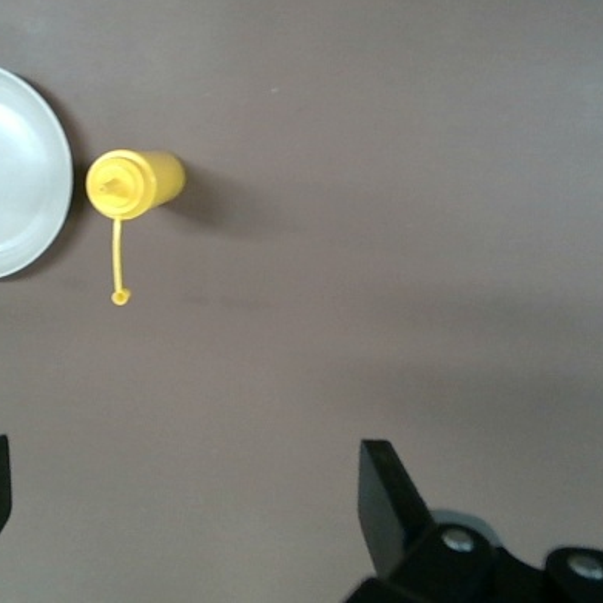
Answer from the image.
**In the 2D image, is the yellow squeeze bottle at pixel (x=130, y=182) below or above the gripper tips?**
The yellow squeeze bottle at pixel (x=130, y=182) appears above the gripper tips in the 2D image.

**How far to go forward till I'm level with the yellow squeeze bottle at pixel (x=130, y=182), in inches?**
I'd say 9.6 inches.

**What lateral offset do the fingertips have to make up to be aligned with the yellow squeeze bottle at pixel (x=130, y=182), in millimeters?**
Estimate: 52 millimeters left.

